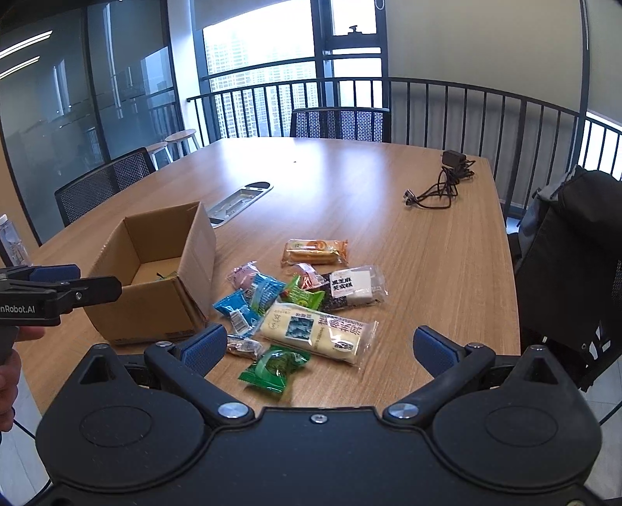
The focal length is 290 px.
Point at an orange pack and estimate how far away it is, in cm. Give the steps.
Location: (315, 251)
Edge pixels: (283, 252), (347, 252)
Apparent span = 347 − 283 = 64 px
Actual span ≈ 9.9 cm
Distance = focal length × actual span / apparent span = 290 × 9.9 / 64 = 44.9 cm
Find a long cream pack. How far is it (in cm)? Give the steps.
Location: (317, 331)
Edge pixels: (263, 318), (370, 345)
Apparent span = √((370 − 263)² + (345 − 318)²) = 110 px
Actual span ≈ 12.8 cm
Distance = focal length × actual span / apparent span = 290 × 12.8 / 110 = 33.7 cm
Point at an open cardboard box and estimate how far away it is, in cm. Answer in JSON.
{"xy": [194, 249], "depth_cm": 34.8}
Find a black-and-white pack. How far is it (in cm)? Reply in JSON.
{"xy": [352, 286], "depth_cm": 37.0}
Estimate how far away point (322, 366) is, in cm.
30.2
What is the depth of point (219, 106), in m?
2.163
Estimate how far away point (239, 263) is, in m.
0.468
